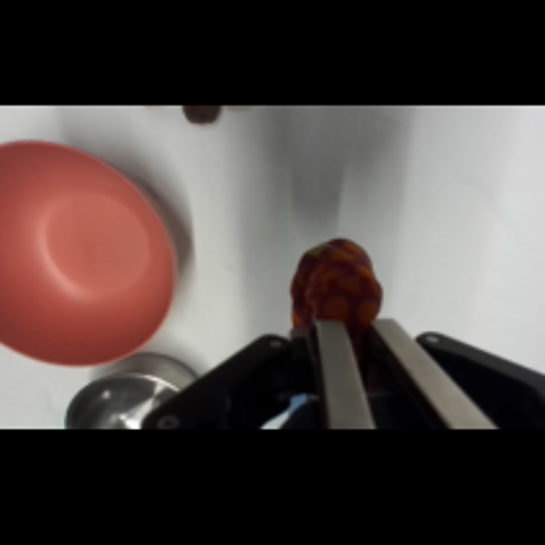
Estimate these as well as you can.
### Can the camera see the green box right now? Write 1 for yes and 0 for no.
0

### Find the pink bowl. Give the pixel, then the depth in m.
column 73, row 253, 0.282 m

